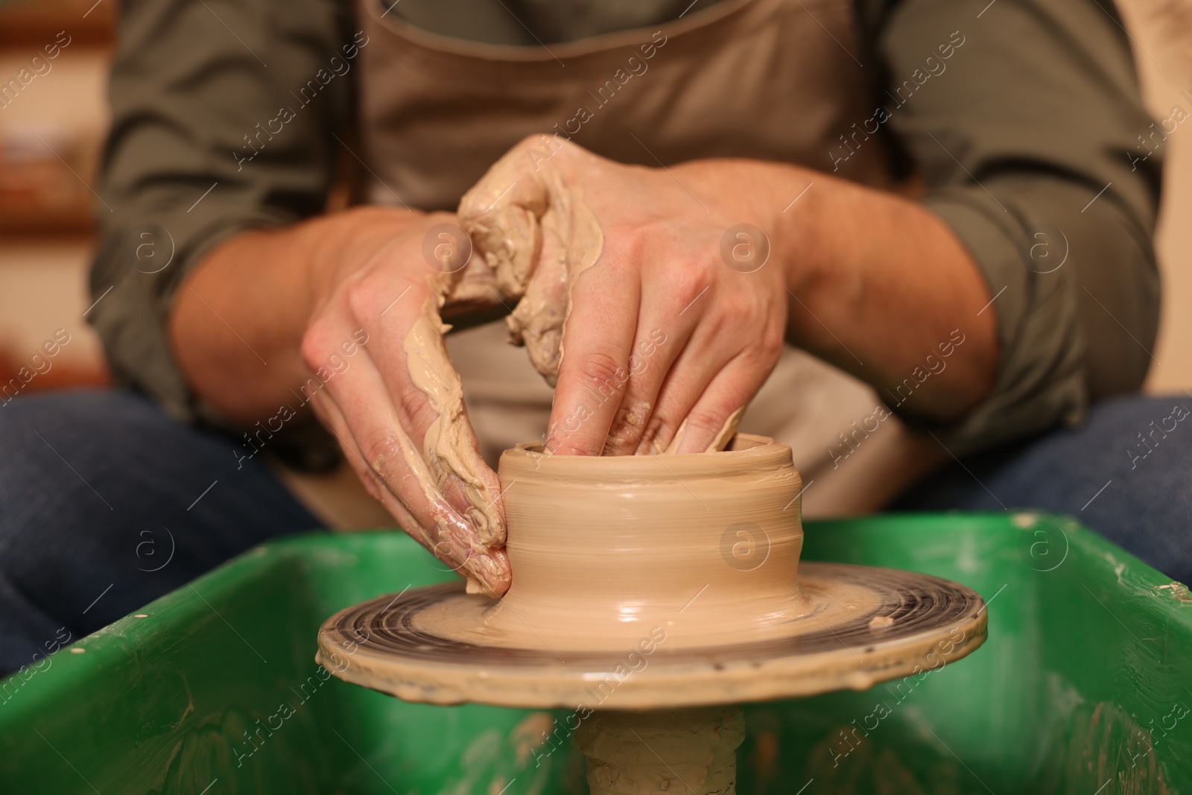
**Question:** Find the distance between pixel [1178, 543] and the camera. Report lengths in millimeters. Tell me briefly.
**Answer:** Pixel [1178, 543] is at a depth of 721 mm.

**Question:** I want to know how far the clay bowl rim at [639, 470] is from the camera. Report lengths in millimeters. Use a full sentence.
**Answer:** The camera sees the clay bowl rim at [639, 470] at a depth of 580 mm.

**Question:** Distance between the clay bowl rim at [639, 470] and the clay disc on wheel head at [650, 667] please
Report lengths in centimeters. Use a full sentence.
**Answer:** The distance separating the clay bowl rim at [639, 470] and the clay disc on wheel head at [650, 667] is roughly 9.2 cm.

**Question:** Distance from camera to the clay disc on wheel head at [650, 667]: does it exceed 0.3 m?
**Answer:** yes

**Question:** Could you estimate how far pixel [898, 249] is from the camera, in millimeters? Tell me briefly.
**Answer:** The camera sees pixel [898, 249] at a depth of 808 mm.

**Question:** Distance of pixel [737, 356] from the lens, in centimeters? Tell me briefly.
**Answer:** Looking through the camera, pixel [737, 356] is about 65.4 cm away.

